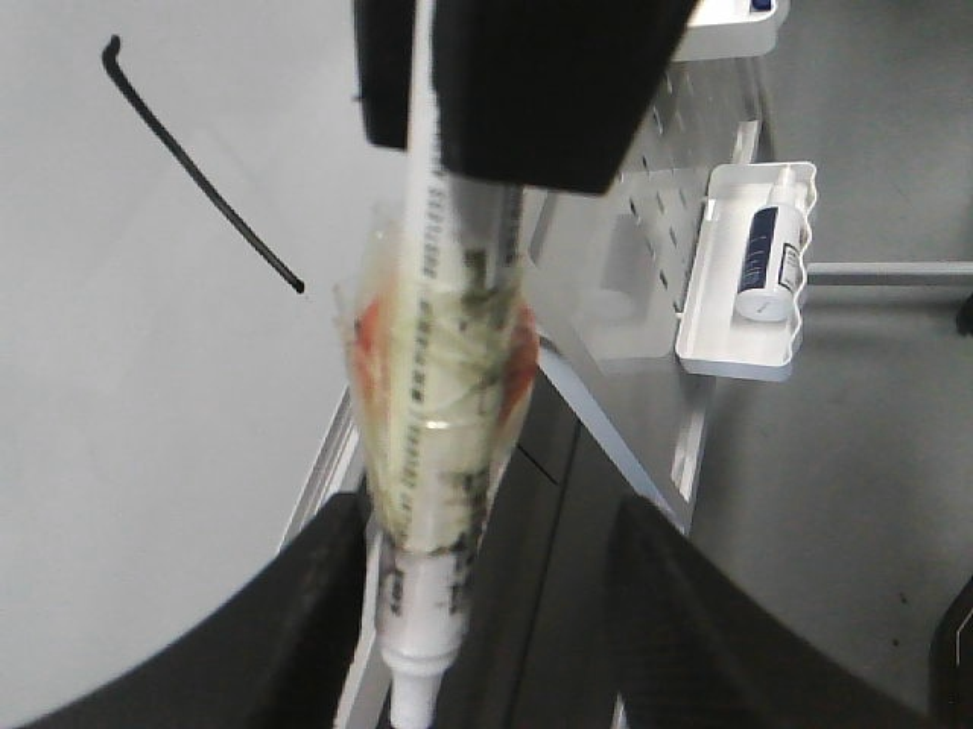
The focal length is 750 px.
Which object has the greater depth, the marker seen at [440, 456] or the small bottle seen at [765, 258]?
The small bottle.
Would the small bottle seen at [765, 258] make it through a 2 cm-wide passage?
No.
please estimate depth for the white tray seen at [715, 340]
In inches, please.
22.8 in.
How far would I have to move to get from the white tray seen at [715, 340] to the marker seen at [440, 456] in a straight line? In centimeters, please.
51.1 cm.
